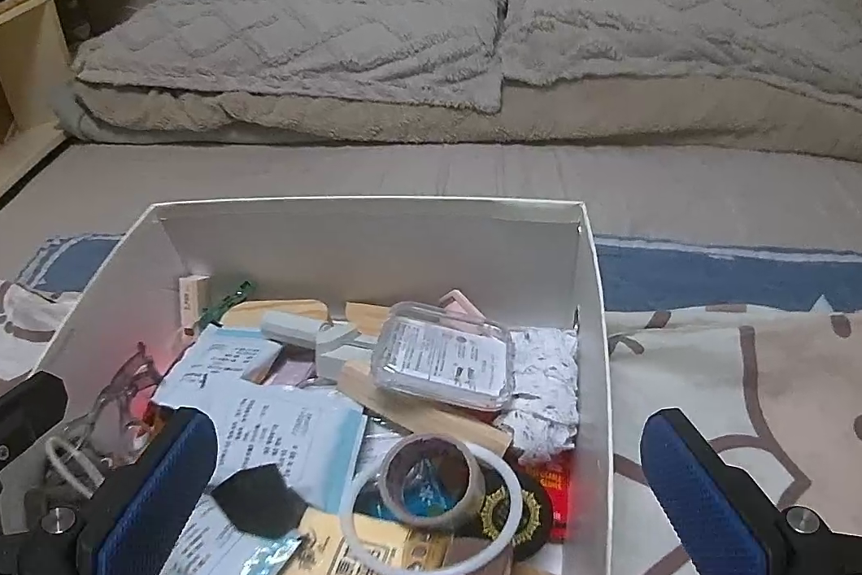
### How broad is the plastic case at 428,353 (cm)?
approx. 7.2 centimeters

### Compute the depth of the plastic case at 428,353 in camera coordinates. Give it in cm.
approx. 25.5 centimeters

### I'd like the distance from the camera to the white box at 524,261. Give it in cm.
approx. 30.8 centimeters

